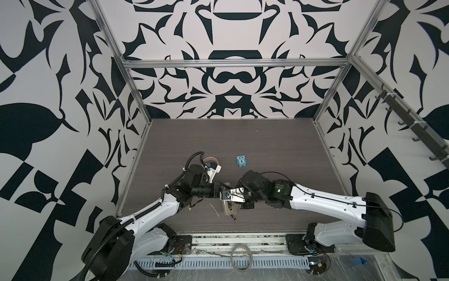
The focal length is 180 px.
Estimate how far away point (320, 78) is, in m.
1.036
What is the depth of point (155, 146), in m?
1.124
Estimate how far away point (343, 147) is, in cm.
100.5
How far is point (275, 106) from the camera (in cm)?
120.4
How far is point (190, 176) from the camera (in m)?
0.637
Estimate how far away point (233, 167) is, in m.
0.997
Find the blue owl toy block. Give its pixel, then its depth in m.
(241, 160), 1.004 m
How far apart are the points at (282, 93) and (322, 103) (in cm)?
28.1
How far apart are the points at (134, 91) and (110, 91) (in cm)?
19.3
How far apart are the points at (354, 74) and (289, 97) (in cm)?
35.5
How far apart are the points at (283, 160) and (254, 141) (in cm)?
20.9
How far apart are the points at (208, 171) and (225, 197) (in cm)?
17.0
